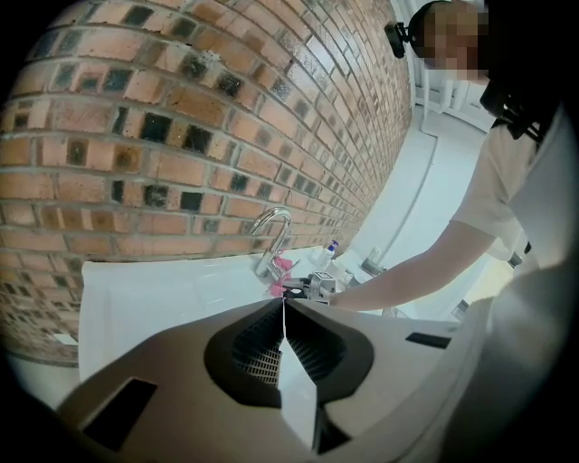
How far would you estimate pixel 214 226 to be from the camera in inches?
12.72

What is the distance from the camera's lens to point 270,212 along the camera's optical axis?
305 millimetres

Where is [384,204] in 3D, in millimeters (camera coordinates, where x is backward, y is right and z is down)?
(-1286, 1061, -263)

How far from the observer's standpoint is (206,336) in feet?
0.165

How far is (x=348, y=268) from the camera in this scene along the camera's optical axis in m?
0.967

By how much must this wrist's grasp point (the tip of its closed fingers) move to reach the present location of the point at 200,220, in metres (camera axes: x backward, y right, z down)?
(-0.178, -0.211, -0.074)

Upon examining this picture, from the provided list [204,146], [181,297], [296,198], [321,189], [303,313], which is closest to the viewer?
[303,313]

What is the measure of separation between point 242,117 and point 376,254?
56.20 inches

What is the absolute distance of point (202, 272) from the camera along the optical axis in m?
0.330

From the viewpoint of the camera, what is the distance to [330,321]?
0.066 metres

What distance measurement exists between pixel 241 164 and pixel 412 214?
5.314 ft

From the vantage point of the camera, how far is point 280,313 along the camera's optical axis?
3.83 inches

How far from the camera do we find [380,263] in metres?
1.293

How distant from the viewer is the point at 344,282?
0.628 meters

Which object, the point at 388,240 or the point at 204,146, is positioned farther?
the point at 388,240

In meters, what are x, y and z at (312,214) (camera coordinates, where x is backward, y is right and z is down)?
(-0.605, 0.114, -0.064)

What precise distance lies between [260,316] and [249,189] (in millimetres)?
308

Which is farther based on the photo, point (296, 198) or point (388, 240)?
point (388, 240)

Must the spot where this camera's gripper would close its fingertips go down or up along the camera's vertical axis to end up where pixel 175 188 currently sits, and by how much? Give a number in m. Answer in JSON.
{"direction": "up", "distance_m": 0.133}

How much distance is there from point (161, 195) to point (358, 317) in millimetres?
336

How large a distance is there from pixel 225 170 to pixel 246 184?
0.063 m

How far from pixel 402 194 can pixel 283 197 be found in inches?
57.44

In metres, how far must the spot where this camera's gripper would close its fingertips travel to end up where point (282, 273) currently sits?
0.323

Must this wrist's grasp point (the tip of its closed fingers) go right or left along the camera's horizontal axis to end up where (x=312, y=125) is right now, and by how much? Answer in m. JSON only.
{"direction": "right", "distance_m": 0.065}

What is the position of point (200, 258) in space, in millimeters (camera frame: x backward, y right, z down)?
(-340, -243, 82)

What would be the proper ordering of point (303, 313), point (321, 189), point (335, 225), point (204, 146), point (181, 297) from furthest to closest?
point (335, 225) → point (321, 189) → point (181, 297) → point (204, 146) → point (303, 313)

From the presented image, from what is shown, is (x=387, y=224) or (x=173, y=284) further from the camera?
(x=387, y=224)
